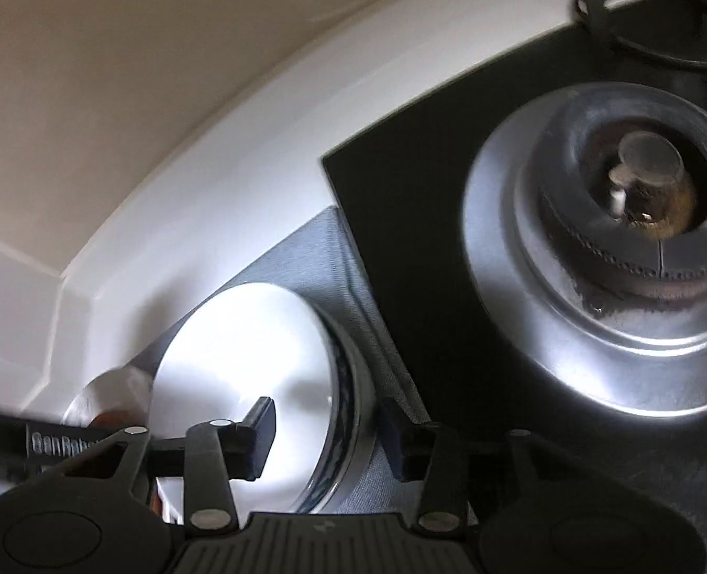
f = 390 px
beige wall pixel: [130, 68]
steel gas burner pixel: [643, 214]
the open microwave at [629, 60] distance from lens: not found
